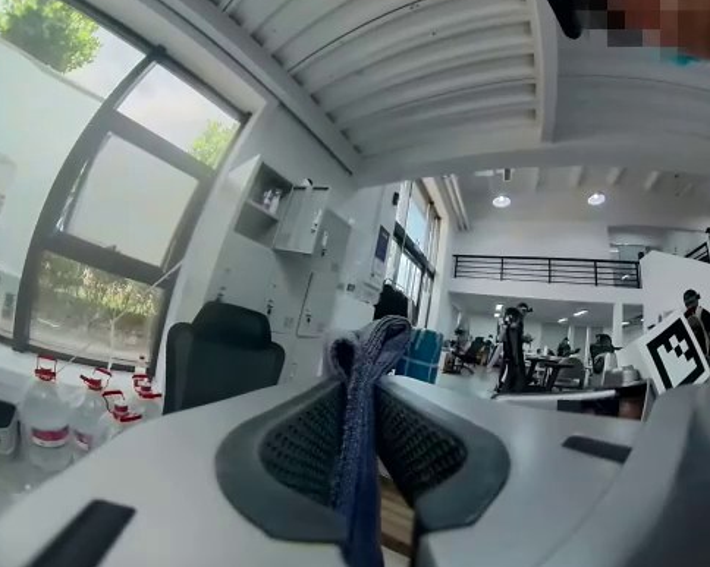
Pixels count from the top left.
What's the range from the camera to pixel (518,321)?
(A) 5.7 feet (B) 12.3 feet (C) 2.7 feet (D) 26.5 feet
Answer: A
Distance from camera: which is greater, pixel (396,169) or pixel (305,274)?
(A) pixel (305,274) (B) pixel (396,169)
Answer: B
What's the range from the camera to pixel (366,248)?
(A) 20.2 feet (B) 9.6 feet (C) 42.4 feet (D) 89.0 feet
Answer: B
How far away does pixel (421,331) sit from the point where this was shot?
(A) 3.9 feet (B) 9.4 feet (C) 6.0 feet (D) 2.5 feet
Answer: B
